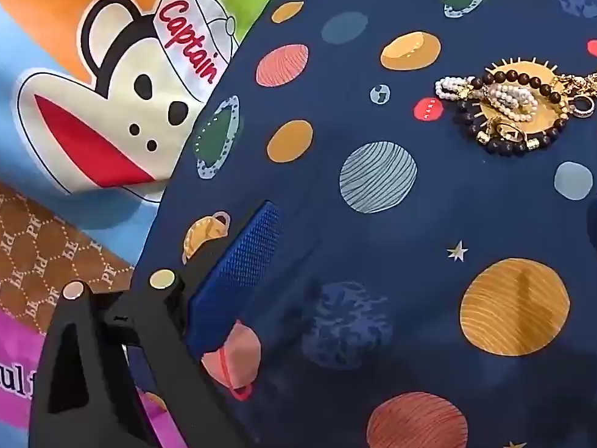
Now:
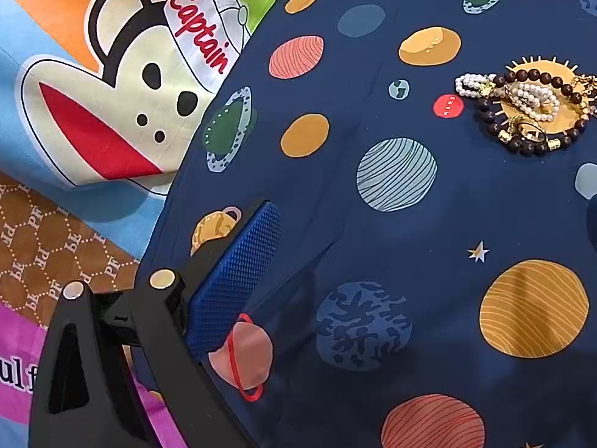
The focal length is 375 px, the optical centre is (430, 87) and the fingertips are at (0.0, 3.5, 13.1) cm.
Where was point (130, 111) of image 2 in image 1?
[122, 121]
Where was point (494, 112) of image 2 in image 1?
[473, 114]
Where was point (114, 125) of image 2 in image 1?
[108, 135]
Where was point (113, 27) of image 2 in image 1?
[105, 40]
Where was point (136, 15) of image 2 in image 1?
[126, 28]
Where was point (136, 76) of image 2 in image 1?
[128, 87]
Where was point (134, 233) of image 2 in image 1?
[128, 240]
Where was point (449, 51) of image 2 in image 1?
[429, 55]
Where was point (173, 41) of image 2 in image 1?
[163, 52]
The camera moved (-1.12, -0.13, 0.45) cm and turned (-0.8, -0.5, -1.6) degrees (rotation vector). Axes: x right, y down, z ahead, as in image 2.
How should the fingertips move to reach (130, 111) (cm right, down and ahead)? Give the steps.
Match in image 1: (122, 121)
Lens distortion: too large to triangulate
Depth by eye ≈ 20.4 cm
Right of the camera ≈ -21.5 cm
Down from the camera ≈ 1.7 cm
From the fingertips = (right, down, depth) - fingertips = (-21.5, 1.7, 20.4) - (0.0, 3.5, 13.1) = (-21.5, -1.8, 7.3) cm
Would closing now pinch that exact spot? no
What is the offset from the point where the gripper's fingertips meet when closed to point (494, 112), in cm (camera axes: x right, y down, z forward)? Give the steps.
Match in image 1: (473, 114)
Lens distortion: too large to triangulate
Depth by eye ≈ 23.7 cm
Right of the camera = (x - centre x) * depth / focal length = (494 - 430) * 23.7 / 375 = 4.0 cm
Down from the camera = (y - centre y) * depth / focal length = (112 - 87) * 23.7 / 375 = 1.6 cm
From the fingertips = (right, down, depth) - fingertips = (4.0, 1.6, 23.7) - (0.0, 3.5, 13.1) = (4.0, -1.9, 10.6) cm
Would closing now pinch that exact spot? no
